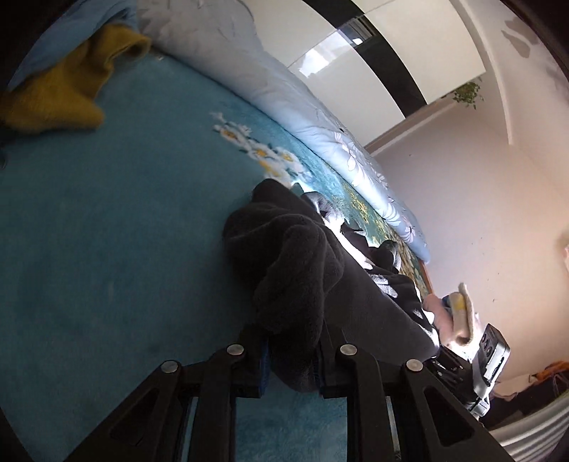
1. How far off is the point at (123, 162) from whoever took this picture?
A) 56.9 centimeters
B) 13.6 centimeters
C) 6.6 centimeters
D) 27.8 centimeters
B) 13.6 centimeters
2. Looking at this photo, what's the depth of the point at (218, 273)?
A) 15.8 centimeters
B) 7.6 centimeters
A) 15.8 centimeters
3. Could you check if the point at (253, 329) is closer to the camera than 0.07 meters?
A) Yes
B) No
B) No
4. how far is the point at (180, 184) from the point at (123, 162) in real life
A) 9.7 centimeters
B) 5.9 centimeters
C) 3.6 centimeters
B) 5.9 centimeters
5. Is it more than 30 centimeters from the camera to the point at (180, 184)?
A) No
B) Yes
A) No
